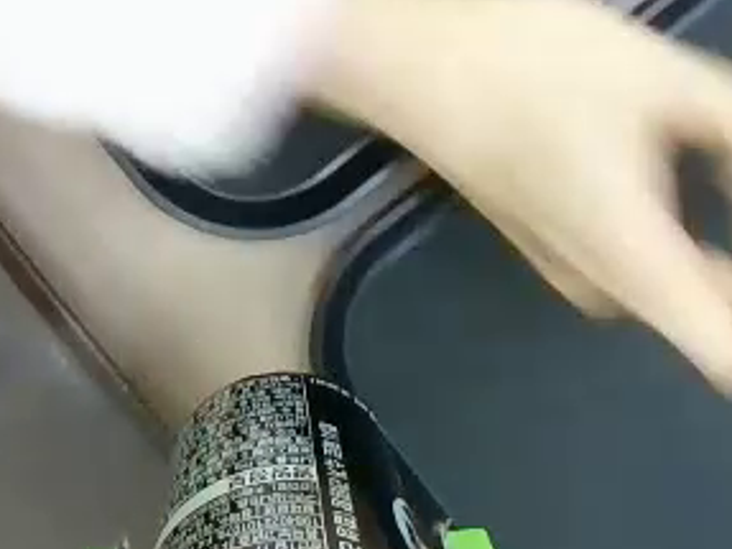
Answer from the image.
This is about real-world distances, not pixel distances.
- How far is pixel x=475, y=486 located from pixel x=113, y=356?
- 16.2 cm.
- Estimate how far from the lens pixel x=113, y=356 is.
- 36.3 cm.
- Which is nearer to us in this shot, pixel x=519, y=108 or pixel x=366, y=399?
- Pixel x=519, y=108.
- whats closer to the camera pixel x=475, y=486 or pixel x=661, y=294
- Pixel x=661, y=294.
